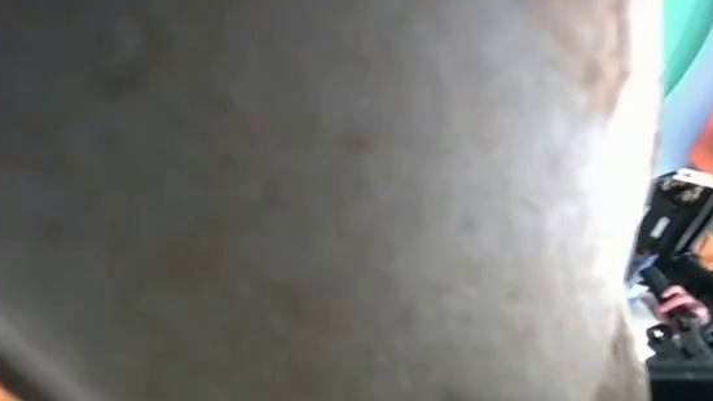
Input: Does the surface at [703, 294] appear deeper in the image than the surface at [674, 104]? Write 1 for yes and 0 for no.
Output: 1
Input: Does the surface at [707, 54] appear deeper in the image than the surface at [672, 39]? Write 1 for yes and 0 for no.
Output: 1
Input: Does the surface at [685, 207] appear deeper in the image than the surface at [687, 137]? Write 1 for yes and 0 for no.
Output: 1
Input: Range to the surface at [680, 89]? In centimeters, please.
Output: 58.1 cm
